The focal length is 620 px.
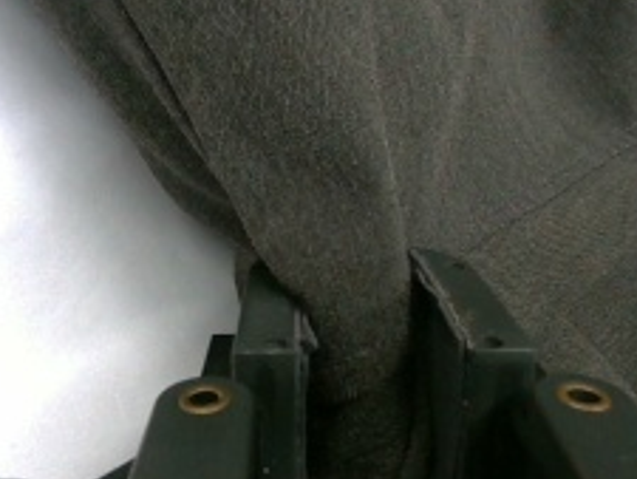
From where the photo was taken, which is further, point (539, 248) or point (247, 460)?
point (539, 248)

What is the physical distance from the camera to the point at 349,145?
89mm

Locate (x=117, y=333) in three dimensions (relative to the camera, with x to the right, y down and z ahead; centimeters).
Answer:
(-4.4, 2.0, 13.2)

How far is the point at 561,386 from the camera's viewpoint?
0.071 metres

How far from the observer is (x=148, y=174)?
148 mm

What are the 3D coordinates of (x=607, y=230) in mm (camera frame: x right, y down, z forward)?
(80, -2, 172)

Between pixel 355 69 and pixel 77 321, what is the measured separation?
0.081 metres

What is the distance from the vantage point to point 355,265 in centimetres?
9.0

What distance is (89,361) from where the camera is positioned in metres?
0.128

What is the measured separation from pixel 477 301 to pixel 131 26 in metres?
0.062

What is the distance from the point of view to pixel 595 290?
16.3cm

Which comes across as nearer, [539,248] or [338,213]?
[338,213]

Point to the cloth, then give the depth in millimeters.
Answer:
[499, 100], 169 millimeters

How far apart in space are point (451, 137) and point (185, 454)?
0.359 feet

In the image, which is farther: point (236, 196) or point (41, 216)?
point (41, 216)

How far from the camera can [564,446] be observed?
2.40 inches

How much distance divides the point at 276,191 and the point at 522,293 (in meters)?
0.082

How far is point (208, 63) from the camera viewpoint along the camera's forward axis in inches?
3.33
